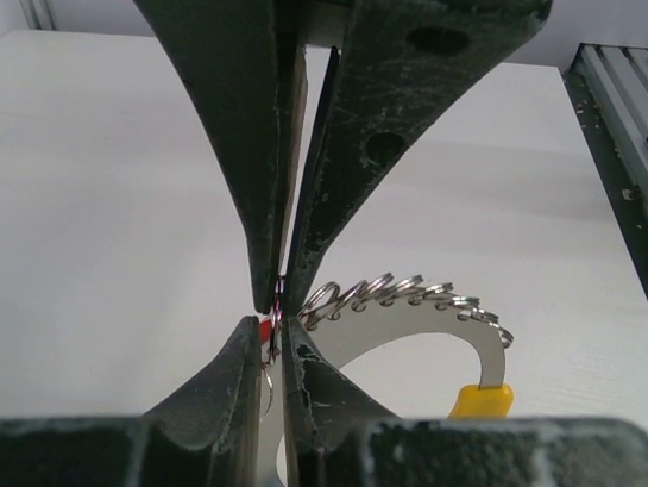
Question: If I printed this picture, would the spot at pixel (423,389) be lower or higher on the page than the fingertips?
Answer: lower

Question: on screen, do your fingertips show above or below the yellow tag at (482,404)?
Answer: above

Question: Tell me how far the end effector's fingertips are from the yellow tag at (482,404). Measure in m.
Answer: 0.096 metres

